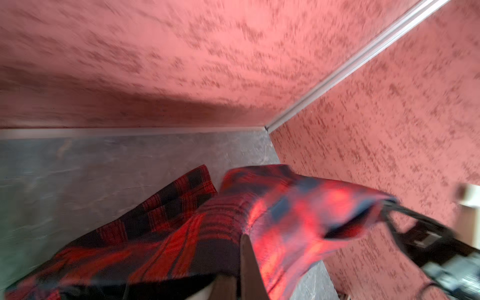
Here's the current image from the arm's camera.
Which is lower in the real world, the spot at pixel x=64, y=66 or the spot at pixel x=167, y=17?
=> The spot at pixel x=64, y=66.
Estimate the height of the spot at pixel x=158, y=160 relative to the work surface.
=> About 0.0 cm.
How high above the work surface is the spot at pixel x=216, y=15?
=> About 31.4 cm.
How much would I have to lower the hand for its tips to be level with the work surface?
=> About 34.4 cm.
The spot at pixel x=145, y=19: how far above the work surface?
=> About 26.7 cm.
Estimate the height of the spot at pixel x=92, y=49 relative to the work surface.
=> About 19.8 cm.
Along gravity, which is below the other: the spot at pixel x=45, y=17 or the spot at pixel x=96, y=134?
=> The spot at pixel x=96, y=134.
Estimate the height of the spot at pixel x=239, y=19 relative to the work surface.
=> About 32.6 cm.
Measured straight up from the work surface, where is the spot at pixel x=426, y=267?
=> About 36.3 cm.
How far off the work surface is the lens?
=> About 43.0 cm.
